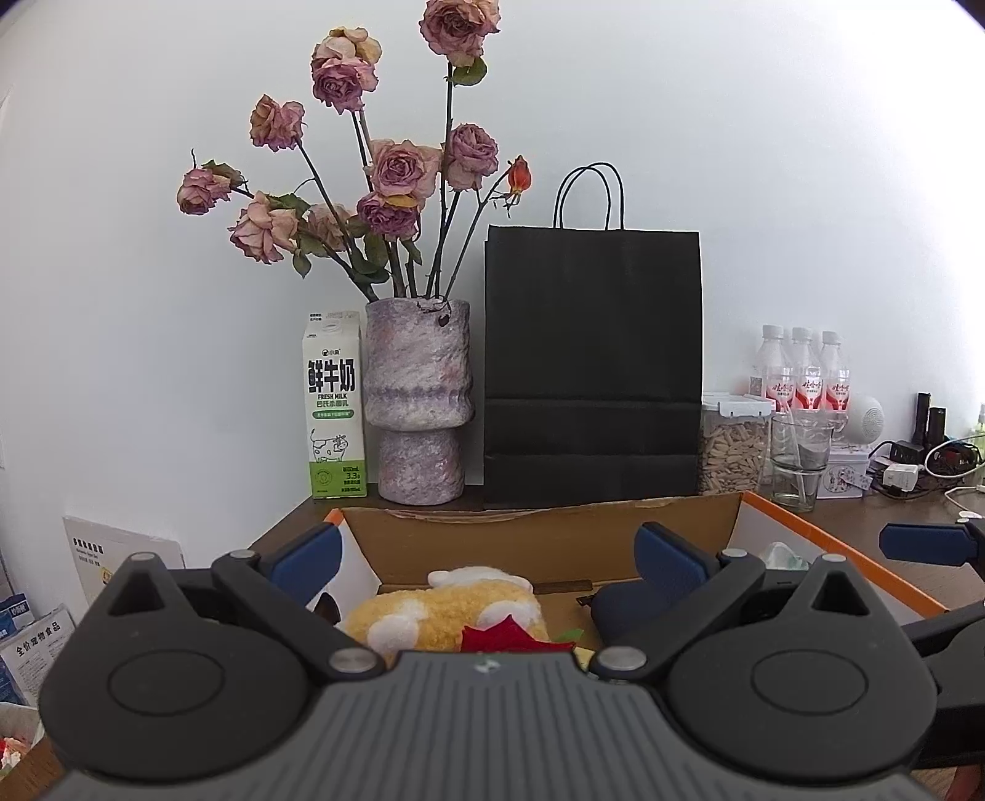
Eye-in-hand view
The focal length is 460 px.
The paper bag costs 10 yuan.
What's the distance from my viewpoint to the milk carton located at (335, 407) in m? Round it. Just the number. 0.54
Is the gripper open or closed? It is open
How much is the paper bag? 10 yuan
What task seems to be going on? The gripper seems to be reaching toward a box of items, perhaps to pick up or place something.
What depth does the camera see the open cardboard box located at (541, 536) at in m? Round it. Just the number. 0.33
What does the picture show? A gripper faces an open box holding a plush toy, with a vase of dried-looking roses, a milk carton and a black paper bag behind it.
